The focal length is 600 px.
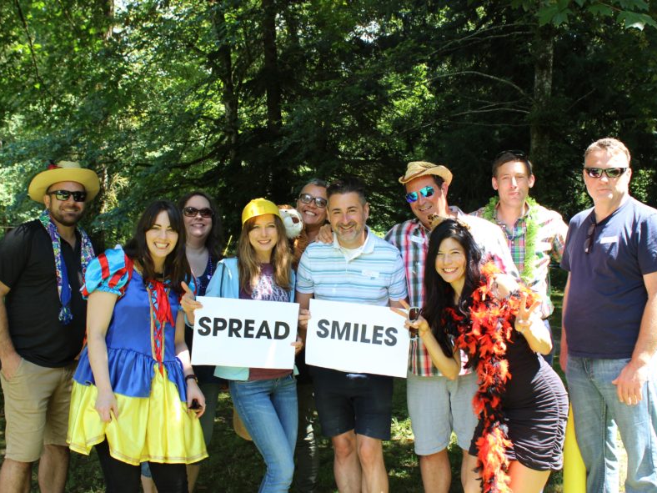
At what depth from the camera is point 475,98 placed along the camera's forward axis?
38.8ft

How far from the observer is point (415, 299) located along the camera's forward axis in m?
4.13

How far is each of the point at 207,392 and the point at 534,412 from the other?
7.34 ft

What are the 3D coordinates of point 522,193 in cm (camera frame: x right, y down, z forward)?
(145, -39, 446)

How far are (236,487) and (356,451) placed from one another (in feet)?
5.30

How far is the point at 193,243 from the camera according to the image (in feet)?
14.8

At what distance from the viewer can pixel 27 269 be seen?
13.3ft

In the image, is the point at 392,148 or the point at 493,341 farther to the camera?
the point at 392,148

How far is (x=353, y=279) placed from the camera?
3986 mm

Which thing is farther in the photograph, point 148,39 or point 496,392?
point 148,39

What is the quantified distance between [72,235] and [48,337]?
2.44ft

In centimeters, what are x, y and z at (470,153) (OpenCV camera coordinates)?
(278, -181, 1168)

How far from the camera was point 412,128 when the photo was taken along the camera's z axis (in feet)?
35.9

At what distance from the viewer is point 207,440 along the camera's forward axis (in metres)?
4.34

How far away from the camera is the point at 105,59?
1026 cm

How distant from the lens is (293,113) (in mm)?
9970

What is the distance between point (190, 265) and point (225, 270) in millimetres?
405

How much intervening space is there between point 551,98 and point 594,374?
794 centimetres

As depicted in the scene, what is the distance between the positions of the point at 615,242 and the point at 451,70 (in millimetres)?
10062

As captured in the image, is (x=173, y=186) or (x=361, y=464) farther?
(x=173, y=186)

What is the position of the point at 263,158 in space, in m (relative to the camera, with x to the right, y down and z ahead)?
(-1.21, -1.64, 11.10)
